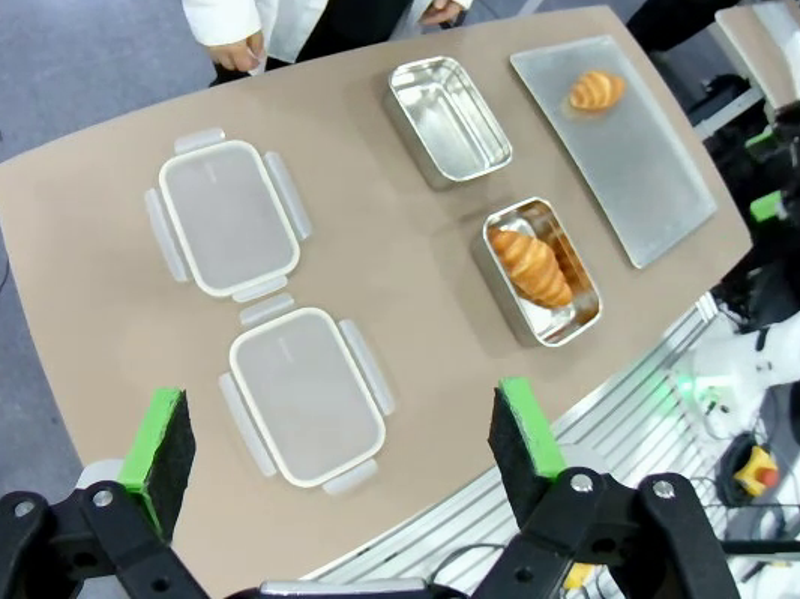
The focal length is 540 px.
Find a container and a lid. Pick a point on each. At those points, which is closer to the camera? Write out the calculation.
Container: pixel (451, 132), depth ≈ 76.7 cm
Lid: pixel (317, 418), depth ≈ 59.0 cm
Depths: 59.0 < 76.7
Closer to the camera: lid
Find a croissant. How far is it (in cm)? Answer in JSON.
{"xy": [530, 261], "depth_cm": 68.0}
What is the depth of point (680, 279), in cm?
80.1
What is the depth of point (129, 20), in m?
1.704
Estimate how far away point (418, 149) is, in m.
0.712
